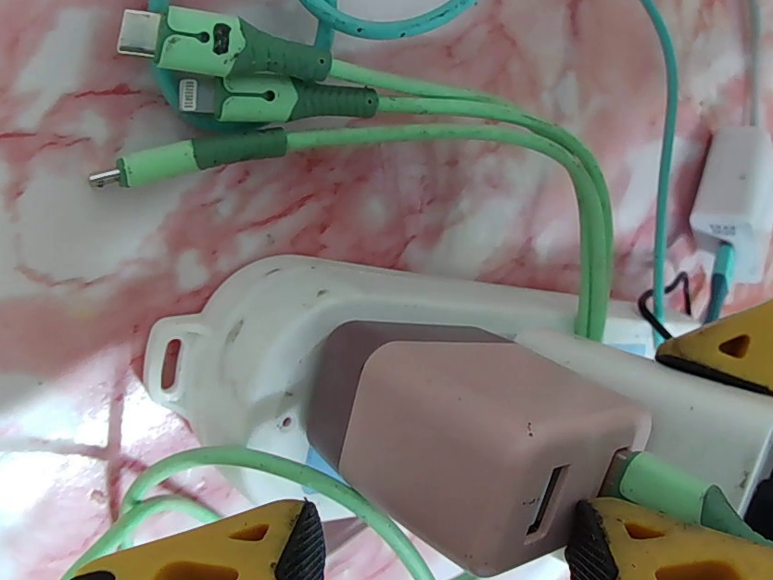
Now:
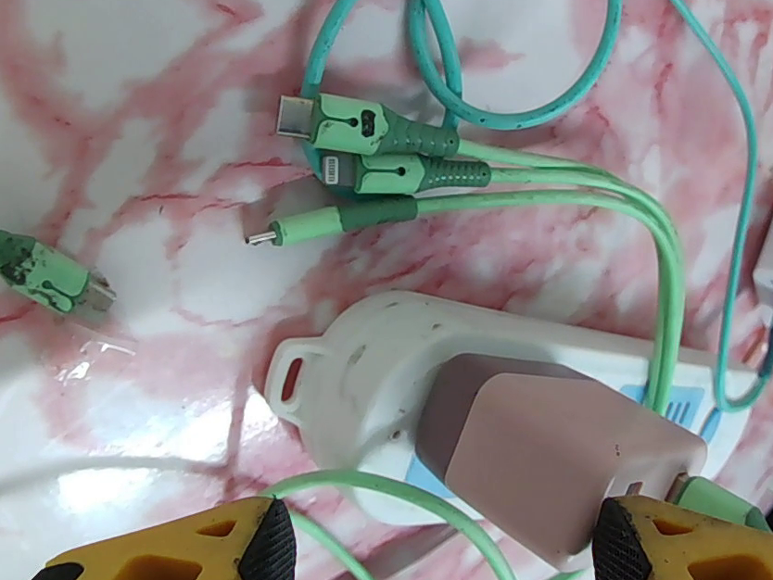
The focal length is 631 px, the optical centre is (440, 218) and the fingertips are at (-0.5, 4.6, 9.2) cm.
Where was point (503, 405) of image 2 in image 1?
[394, 379]
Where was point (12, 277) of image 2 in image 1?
out of view
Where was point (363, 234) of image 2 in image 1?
[228, 172]
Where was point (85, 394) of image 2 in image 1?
out of view
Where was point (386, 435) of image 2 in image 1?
[275, 422]
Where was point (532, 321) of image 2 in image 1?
[432, 280]
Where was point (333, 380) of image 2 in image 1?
[212, 362]
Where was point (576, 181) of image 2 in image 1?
[480, 112]
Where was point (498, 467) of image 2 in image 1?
[394, 452]
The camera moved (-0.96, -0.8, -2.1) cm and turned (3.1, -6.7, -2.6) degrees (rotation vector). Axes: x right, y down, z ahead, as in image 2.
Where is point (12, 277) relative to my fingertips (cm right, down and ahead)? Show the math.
Same point in image 1: out of view, so can't triangulate
Estimated depth ≈ 9.1 cm
Right of the camera ≈ -7.7 cm
Down from the camera ≈ 1.0 cm
Offset = (right, down, depth) - fingertips = (-7.7, 1.0, 9.1) - (-0.5, 4.6, 9.2) = (-7.2, -3.6, -0.1) cm
Between the fingers? no
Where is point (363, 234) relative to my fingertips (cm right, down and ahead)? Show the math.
Same point in image 1: (228, 172)
Lens distortion: too large to triangulate
Estimated depth ≈ 14.3 cm
Right of the camera = (x - centre x) × depth / focal length = (363 - 440) × 14.3 / 631 = -1.7 cm
Down from the camera = (y - centre y) × depth / focal length = (234 - 218) × 14.3 / 631 = 0.4 cm
Offset = (right, down, depth) - fingertips = (-1.7, 0.4, 14.3) - (-0.5, 4.6, 9.2) = (-1.2, -4.2, 5.1) cm
Between the fingers? no
